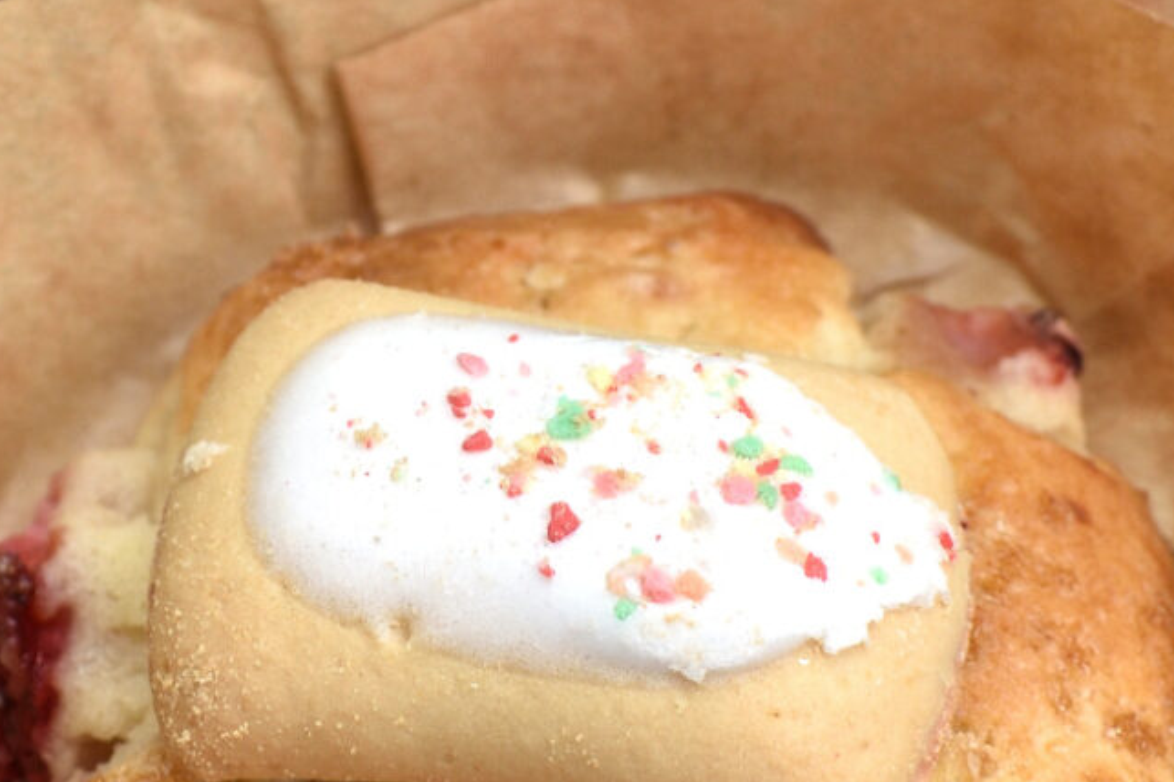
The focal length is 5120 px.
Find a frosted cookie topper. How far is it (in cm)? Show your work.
Location: (563, 572)
Opposite edges: (170, 516), (955, 647)
Span in pixels = sqrt((955 - 170)**2 + (647 - 516)**2) = 796 px
Physical span ~ 4.5 cm
Depth = focal length * physical span / span in pixels = 5120 * 4.5 / 796 = 28.9 cm
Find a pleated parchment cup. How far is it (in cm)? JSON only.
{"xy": [524, 99], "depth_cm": 33.4}
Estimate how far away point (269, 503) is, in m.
0.29
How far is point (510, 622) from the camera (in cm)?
28.6
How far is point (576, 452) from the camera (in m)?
0.29
